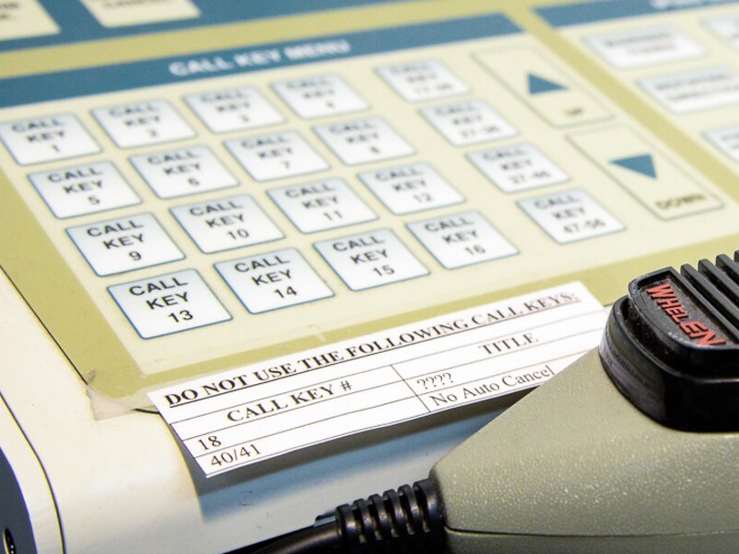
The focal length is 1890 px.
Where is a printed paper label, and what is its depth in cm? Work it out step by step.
Position in the image: (379, 378)
Endpoints: (174, 432), (602, 319)
Apparent size = sqrt((602 - 174)^2 + (432 - 319)^2) = 443 px
True size: about 8.4 cm
Depth = focal length * true size / apparent size = 1890 * 8.4 / 443 = 35.8 cm
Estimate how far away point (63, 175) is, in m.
0.394
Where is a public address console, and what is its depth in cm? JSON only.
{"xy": [461, 175], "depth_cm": 42.1}
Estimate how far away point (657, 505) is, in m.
0.321
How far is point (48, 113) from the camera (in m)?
0.412
